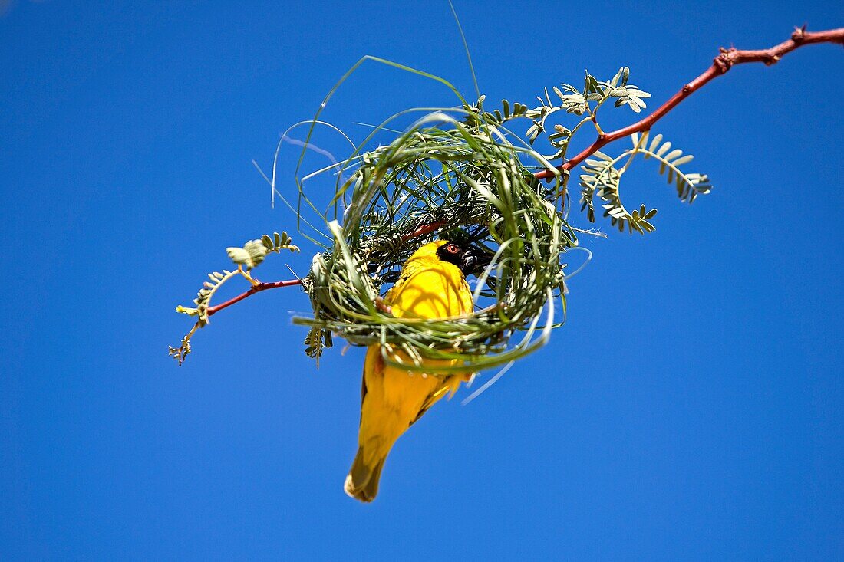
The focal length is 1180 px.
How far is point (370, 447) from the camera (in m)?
0.595
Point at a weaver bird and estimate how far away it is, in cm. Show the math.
Pixel: (399, 385)
Opposite edges: (356, 499), (453, 243)
Apparent size = √((453 − 356)² + (499 − 243)²) = 274 px
Actual size ≈ 13.5 cm
Distance from the camera = focal length × actual size / apparent size = 1180 × 13.5 / 274 = 58.1 cm
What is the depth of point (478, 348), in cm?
54.8
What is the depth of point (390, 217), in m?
0.638
